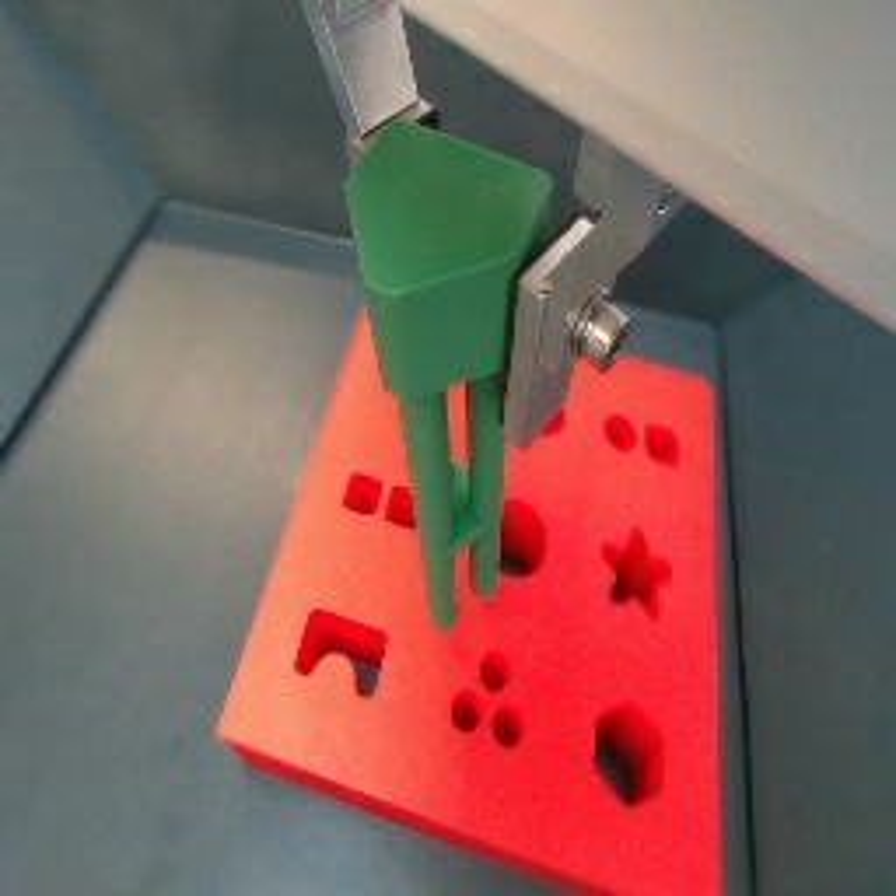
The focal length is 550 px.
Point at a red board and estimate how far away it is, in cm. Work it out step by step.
Pixel: (565, 733)
Opposite edges: (269, 578), (717, 639)
Size in pixels = sqrt((717 - 269)**2 + (639 - 578)**2) = 452 px
Physical size ~ 23.2 cm
Distance = focal length * physical size / size in pixels = 550 * 23.2 / 452 = 28.2 cm
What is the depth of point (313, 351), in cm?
41.9
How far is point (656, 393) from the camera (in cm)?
34.5
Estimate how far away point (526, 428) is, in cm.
13.7
